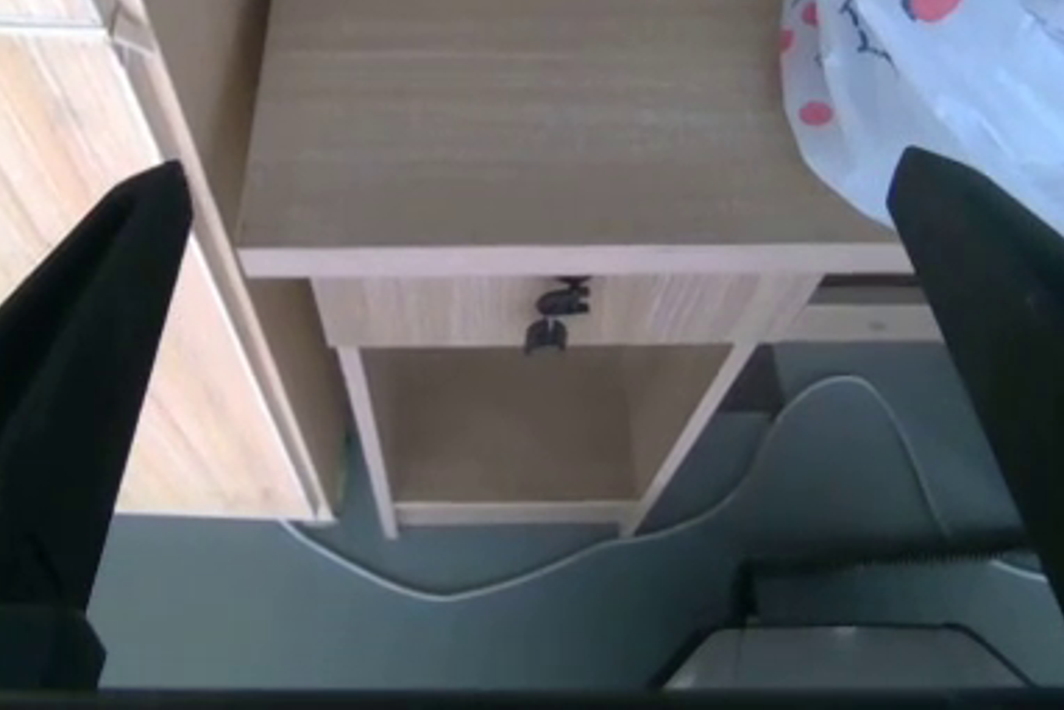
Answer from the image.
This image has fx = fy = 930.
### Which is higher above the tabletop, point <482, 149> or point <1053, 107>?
Point <1053, 107> is higher.

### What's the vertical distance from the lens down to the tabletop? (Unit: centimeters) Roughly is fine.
The camera is at 40 centimetres.

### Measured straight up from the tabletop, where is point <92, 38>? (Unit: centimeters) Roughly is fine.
Its height is 10 centimetres.

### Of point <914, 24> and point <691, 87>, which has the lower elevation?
It's point <691, 87>.

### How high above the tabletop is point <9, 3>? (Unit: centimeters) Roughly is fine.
Its height is 12 centimetres.

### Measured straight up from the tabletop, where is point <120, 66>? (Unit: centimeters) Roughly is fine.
It's 9 centimetres up.

